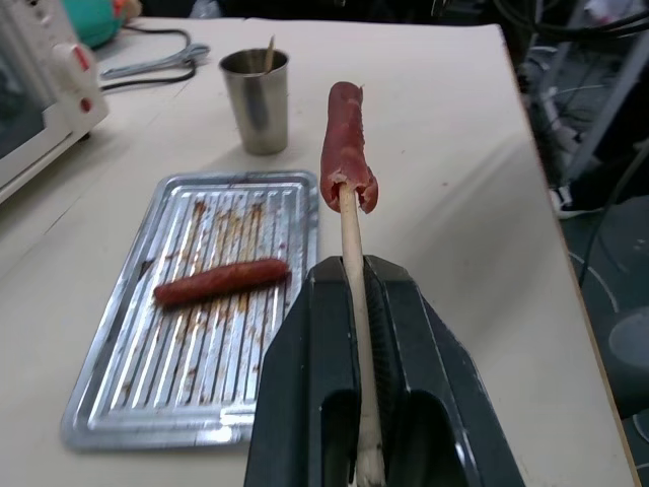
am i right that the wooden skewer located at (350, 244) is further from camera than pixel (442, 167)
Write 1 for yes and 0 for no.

0

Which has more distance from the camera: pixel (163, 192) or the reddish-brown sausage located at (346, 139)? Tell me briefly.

I'd go with pixel (163, 192).

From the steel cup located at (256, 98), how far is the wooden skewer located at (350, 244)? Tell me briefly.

Approximately 28 cm.

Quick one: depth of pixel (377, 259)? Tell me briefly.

Close to 9 cm.

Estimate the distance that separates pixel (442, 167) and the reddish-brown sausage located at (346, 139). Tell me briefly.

Close to 26 cm.

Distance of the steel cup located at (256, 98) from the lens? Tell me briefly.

It's roughly 34 cm from the lens.

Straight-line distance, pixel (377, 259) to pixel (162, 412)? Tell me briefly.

About 18 cm apart.

